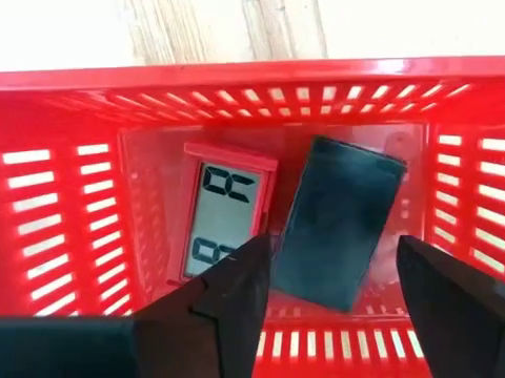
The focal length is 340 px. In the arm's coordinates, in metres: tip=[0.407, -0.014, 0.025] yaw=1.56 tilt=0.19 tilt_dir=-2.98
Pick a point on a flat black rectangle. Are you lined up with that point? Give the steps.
Flat black rectangle: pixel (336, 222)
Where the gripper would land: (333, 234)
Offset right in the picture: about 0.001 m
Offset up in the picture: about 0.005 m
Picture right, in the arm's axes = (cos(yaw), sin(yaw)) = (cos(1.56), sin(1.56)) = (0.011, 1.000)
Picture up, in the arm's axes = (-sin(yaw), cos(yaw)) = (-1.000, 0.011)
Move = offset right * picture right + offset up * picture up = 0.001 * (0.011, 1.000) + 0.005 * (-1.000, 0.011) = (-0.005, 0.001) m
Target = tip + move = (0.407, -0.014) + (-0.005, 0.001) = (0.402, -0.013) m
Distance to move = sqrt((-0.005)^2 + 0.001^2) = 0.005 m
Lined up (within 0.02 m)? 0.005 < 0.02, so yes
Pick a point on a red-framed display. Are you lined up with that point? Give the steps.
Red-framed display: pixel (220, 214)
Where the gripper would land: (333, 234)
Offset right in the picture: about -0.043 m
Offset up in the picture: about 0.007 m
Picture right, in the arm's axes = (cos(yaw), sin(yaw)) = (cos(1.56), sin(1.56)) = (0.011, 1.000)
Picture up, in the arm's axes = (-sin(yaw), cos(yaw)) = (-1.000, 0.011)
Move = offset right * picture right + offset up * picture up = -0.043 * (0.011, 1.000) + 0.007 * (-1.000, 0.011) = (-0.007, -0.043) m
Target = tip + move = (0.407, -0.014) + (-0.007, -0.043) = (0.400, -0.057) m
Distance to move = sqrt((-0.007)^2 + (-0.043)^2) = 0.044 m
Lined up (within 0.02 m)? 0.044 >= 0.02, so no
